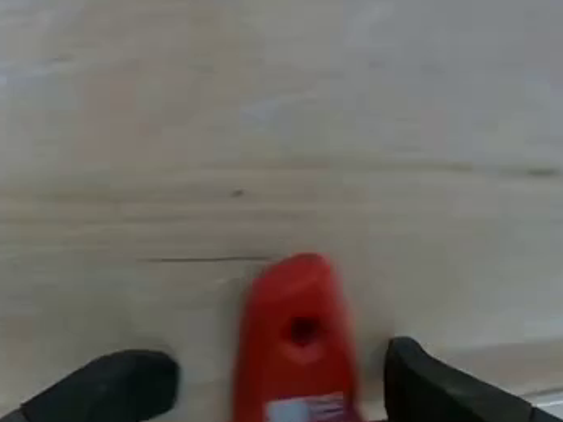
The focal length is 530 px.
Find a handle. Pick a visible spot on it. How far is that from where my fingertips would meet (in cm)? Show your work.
Where the fingertips would meet: pixel (265, 368), depth ≈ 11.0 cm
Handle: pixel (295, 405), depth ≈ 9.9 cm
Forward = object depth - fingertip depth = 9.9 - 11.0 = -1.1 cm
Right of the fingertips ≈ 0.5 cm
Down from the fingertips ≈ 0.5 cm
Total distance = √(forward² + right² + down²) = √((-1.1)² + 0.5² + 0.5²) = 1.3 cm
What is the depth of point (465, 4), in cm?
8.6
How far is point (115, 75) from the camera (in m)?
0.083
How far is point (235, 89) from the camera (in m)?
0.086
